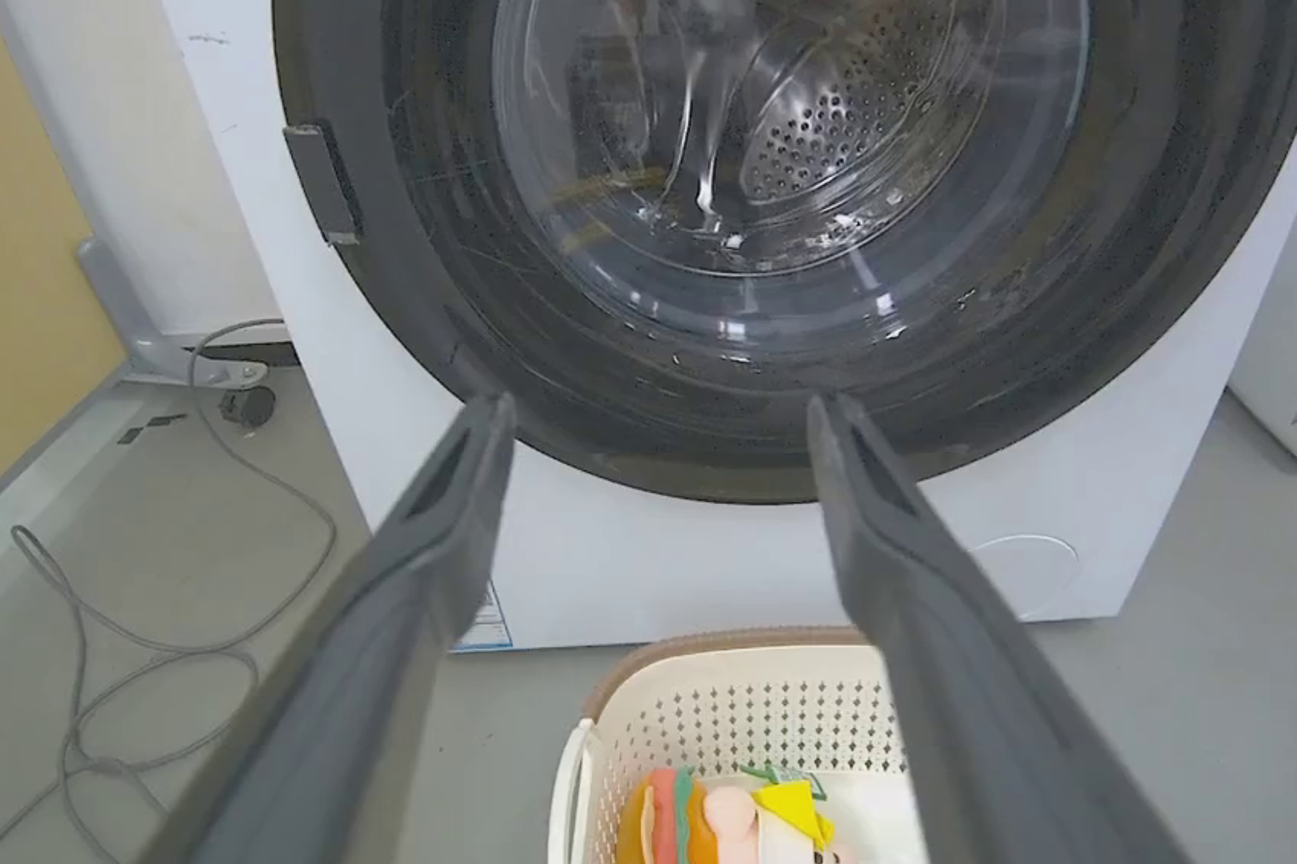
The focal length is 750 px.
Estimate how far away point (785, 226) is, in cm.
46.6
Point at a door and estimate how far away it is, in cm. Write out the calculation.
Position in the image: (394, 70)
Opposite edges: (298, 173), (1279, 173)
Span in pixels = 1279 − 298 = 981 px
Physical span ≈ 48.2 cm
Distance from the camera = focal length × physical span ÷ span in pixels = 750 × 48.2 ÷ 981 = 36.9 cm
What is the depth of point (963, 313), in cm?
43.7
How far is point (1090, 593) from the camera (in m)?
0.61
